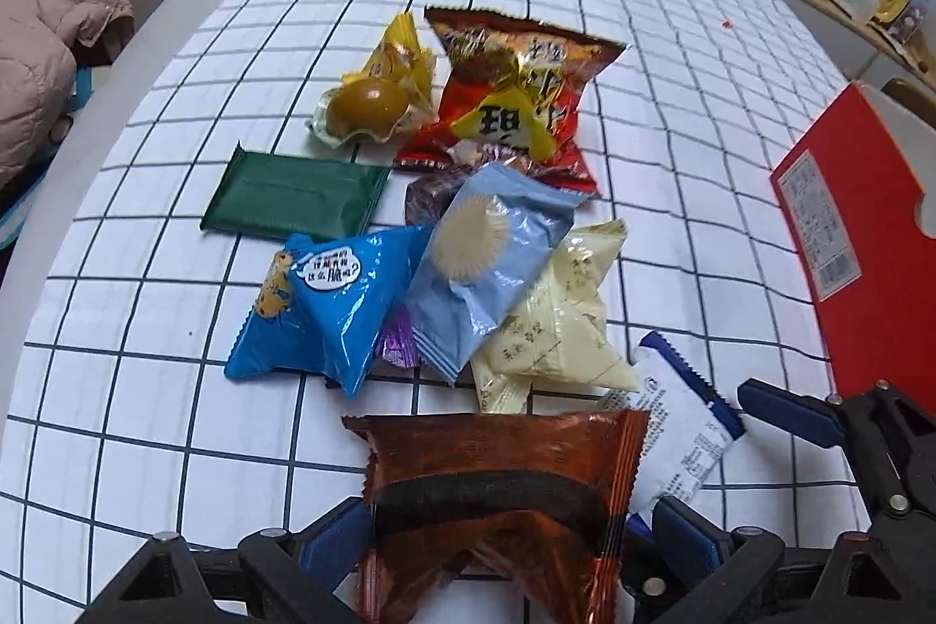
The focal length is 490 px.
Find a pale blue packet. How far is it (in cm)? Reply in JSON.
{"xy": [504, 223], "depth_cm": 16.8}
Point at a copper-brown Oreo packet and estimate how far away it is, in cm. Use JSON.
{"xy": [526, 498], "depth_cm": 13.0}
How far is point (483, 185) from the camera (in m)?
0.179
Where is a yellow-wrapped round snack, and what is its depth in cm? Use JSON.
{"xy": [555, 338], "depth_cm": 17.5}
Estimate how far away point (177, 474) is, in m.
0.163
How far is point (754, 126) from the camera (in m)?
0.323
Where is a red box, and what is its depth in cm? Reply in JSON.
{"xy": [919, 264], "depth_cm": 18.3}
